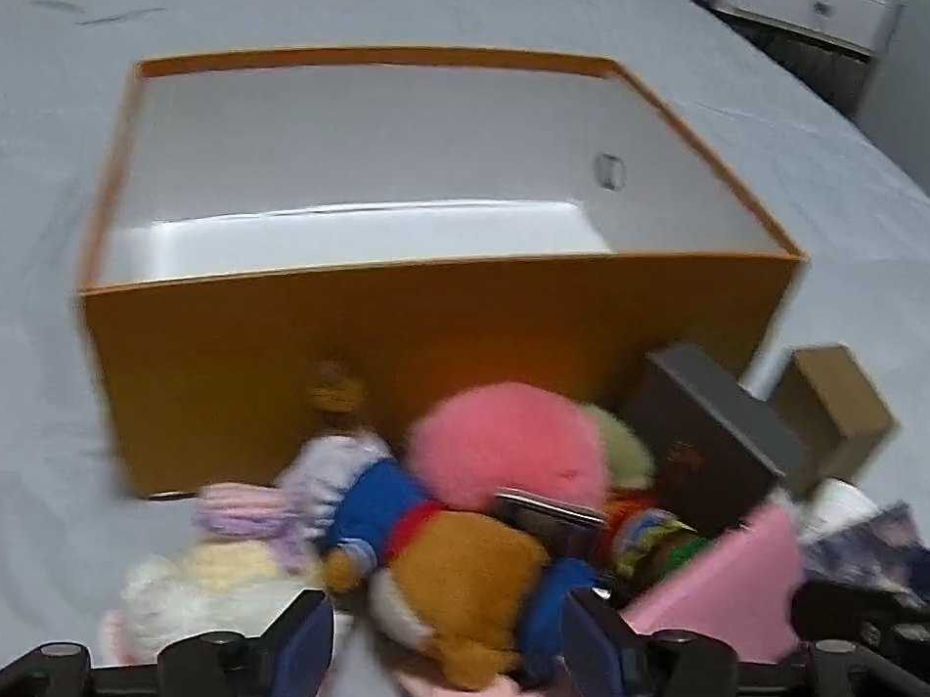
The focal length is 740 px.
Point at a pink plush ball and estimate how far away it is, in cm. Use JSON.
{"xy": [487, 438], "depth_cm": 27.1}
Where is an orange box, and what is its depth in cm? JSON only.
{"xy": [438, 222], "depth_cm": 44.6}
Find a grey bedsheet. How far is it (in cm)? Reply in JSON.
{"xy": [15, 531], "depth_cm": 27.2}
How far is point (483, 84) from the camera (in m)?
0.397
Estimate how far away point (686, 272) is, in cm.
27.5
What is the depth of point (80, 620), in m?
0.254
